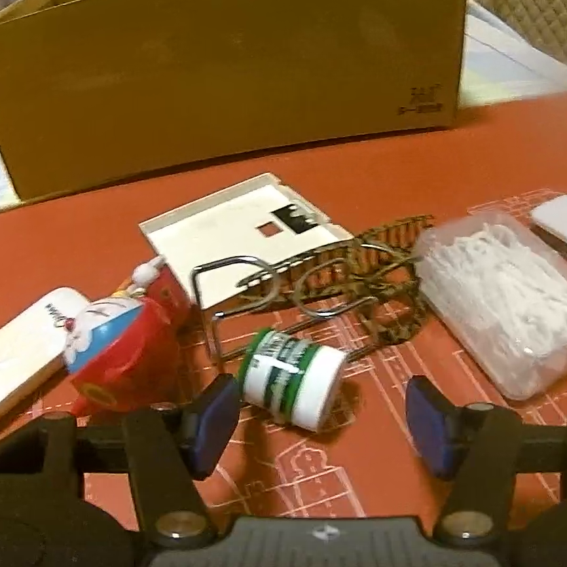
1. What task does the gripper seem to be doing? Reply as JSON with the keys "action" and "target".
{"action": "reaching to grasp", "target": "small green-and-white bottle"}
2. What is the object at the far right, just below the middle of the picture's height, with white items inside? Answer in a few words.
A clear plastic container
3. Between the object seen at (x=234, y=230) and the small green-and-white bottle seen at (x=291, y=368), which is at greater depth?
The farther one is the object seen at (x=234, y=230).
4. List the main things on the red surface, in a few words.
Cardboard box, flat white piece, bent metal wire, brown patterned strip, small bottle, red-and-blue toy figure, clear container, white object at left
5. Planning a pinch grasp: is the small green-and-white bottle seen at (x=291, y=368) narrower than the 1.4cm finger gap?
No
